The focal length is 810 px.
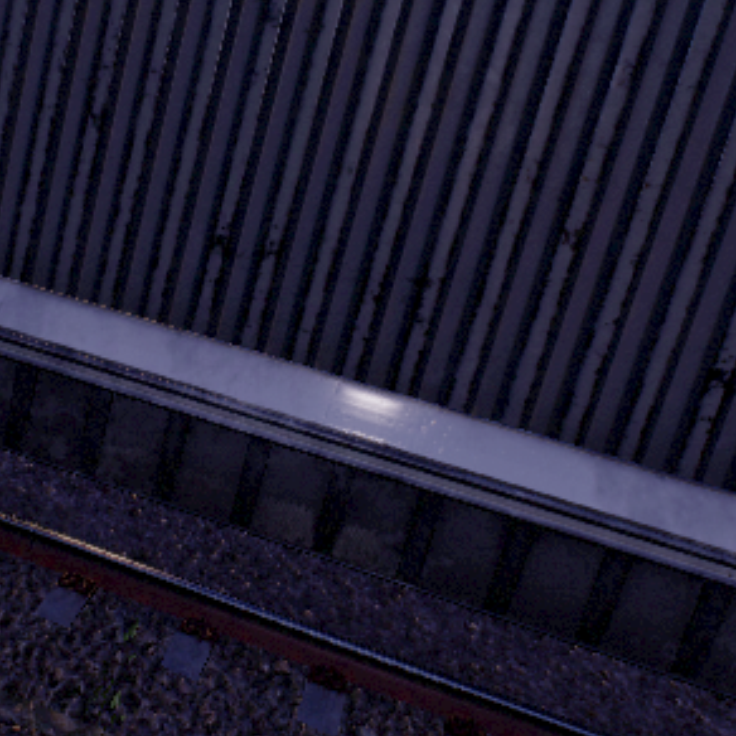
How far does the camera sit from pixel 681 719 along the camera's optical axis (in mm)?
5642

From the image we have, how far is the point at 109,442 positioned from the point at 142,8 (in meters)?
2.35

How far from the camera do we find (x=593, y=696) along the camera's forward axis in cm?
553

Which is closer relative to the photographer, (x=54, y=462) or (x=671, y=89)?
(x=671, y=89)

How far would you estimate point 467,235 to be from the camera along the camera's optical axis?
163 inches

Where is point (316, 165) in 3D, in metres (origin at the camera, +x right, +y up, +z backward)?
(-0.29, 1.05, -4.13)

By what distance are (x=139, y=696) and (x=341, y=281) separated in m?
2.39

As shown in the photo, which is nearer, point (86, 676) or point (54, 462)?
point (86, 676)

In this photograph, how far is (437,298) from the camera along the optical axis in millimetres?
4182

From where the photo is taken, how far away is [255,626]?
15.6 feet

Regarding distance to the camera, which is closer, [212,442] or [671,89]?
[671,89]

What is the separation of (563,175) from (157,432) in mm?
2465

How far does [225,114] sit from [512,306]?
5.81 feet

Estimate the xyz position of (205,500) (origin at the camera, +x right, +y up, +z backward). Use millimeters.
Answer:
(-911, -721, -4383)

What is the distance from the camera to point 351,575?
19.9ft

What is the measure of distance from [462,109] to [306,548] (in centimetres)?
240

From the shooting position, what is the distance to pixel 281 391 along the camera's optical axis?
4.19 meters

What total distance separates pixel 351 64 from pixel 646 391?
216 centimetres

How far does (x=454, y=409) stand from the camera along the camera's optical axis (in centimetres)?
427

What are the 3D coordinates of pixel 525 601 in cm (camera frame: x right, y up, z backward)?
(75, -117, -436)

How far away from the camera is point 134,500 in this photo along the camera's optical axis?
6099mm
